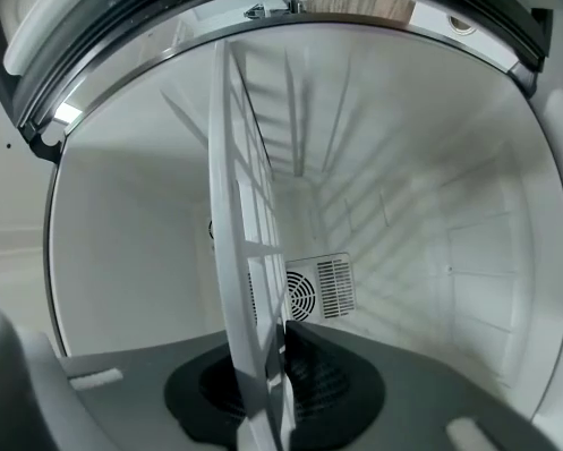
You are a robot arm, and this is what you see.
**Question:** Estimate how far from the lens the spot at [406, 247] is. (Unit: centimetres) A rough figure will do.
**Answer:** 25 cm

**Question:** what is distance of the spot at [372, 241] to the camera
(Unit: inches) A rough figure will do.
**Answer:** 10 in

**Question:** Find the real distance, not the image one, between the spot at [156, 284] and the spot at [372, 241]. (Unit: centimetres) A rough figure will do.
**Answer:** 33 cm

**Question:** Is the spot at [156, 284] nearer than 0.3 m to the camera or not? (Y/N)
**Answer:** Y

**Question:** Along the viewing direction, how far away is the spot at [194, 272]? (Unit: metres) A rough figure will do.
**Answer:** 0.27 m

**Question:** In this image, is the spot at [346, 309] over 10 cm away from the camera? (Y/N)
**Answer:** Y

